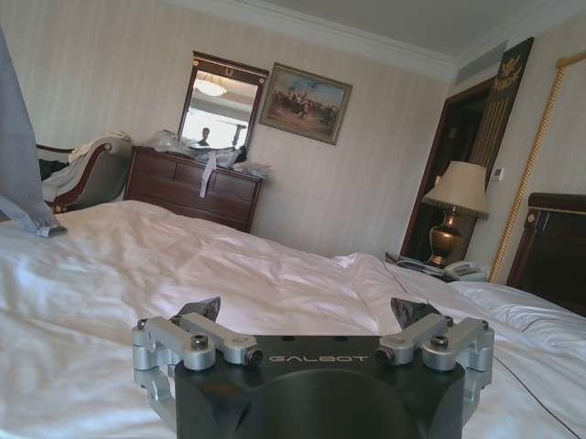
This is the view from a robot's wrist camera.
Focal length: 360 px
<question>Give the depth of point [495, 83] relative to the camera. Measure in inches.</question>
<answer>107.0</answer>
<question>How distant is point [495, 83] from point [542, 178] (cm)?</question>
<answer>107.9</answer>
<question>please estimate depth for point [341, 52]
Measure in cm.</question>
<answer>357.7</answer>
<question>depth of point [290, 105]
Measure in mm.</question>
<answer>3609</answer>
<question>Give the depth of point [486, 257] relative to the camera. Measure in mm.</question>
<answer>2345</answer>
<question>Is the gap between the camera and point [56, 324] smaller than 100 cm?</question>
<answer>yes</answer>
